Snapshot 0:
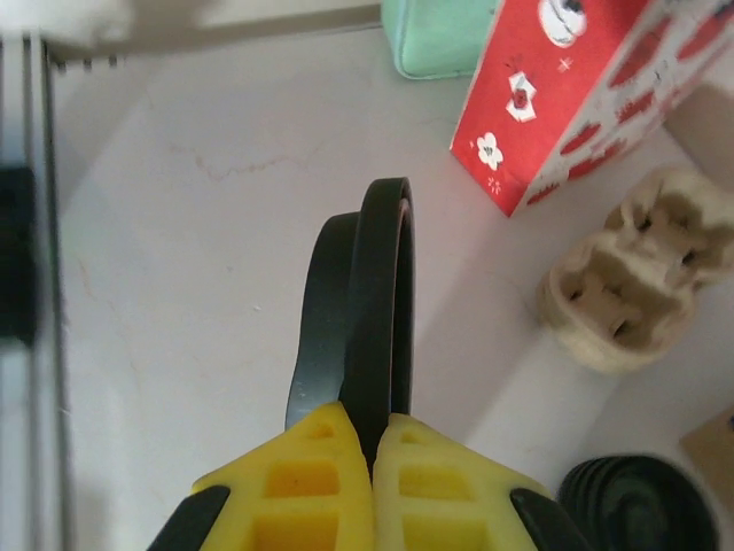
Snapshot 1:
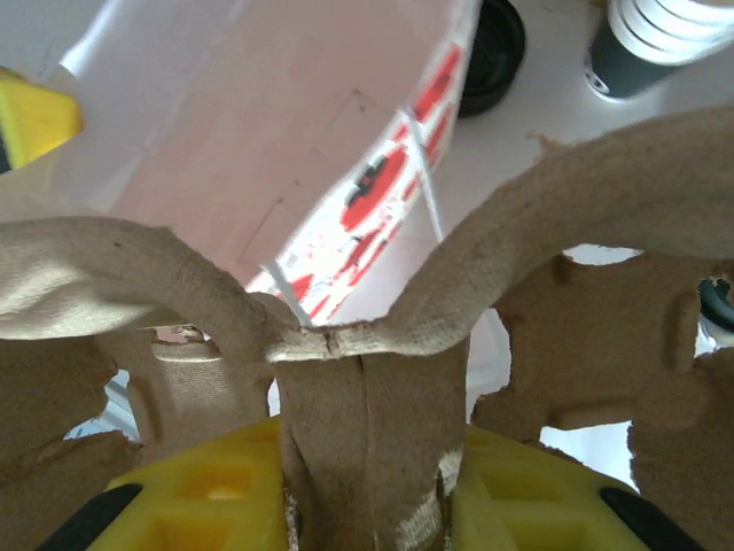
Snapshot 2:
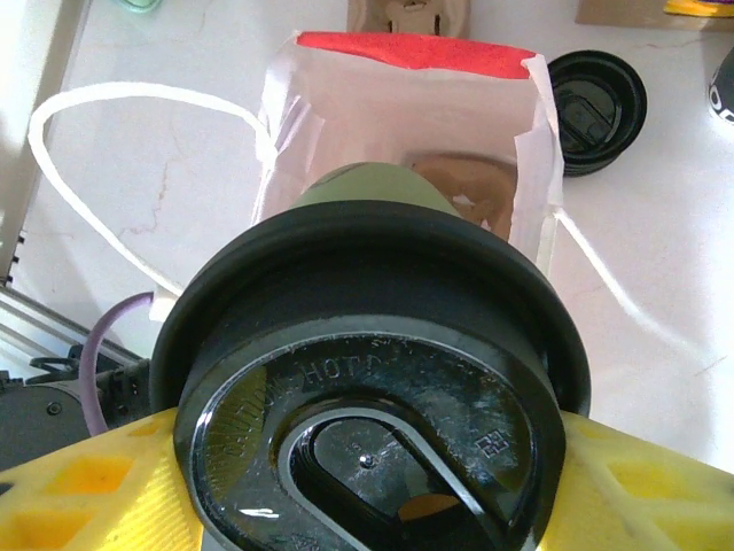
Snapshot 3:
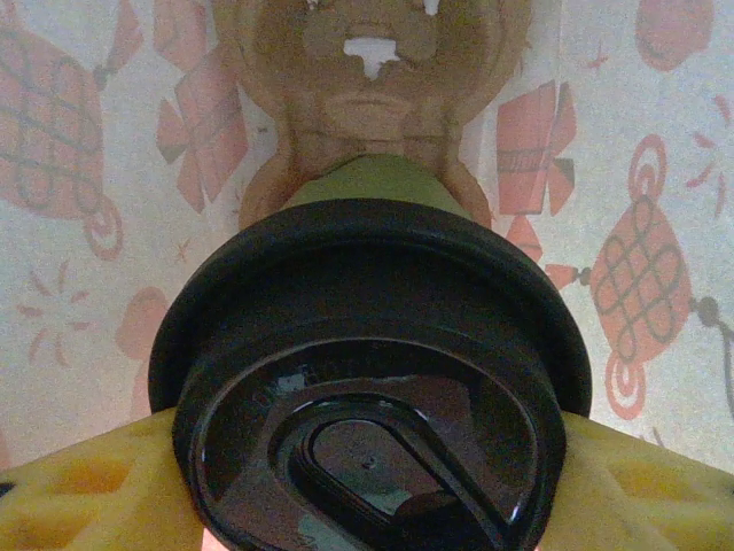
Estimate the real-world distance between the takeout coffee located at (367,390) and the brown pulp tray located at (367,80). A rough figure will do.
113 mm
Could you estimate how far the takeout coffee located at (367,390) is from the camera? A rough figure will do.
71 mm
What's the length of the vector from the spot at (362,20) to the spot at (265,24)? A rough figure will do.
32 mm
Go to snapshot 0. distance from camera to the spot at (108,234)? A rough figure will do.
435 mm
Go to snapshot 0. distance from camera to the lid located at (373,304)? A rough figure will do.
97 mm
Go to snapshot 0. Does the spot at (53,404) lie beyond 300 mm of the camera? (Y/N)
Y
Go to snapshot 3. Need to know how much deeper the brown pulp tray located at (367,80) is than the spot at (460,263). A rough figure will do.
70 mm
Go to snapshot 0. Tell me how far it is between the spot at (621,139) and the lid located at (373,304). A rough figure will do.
452 mm
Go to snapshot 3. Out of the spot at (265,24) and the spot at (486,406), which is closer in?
the spot at (486,406)
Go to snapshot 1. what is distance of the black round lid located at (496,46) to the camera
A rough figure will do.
374 mm
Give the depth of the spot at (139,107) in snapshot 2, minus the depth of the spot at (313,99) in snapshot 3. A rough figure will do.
410 mm
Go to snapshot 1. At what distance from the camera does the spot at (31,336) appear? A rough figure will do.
76 mm
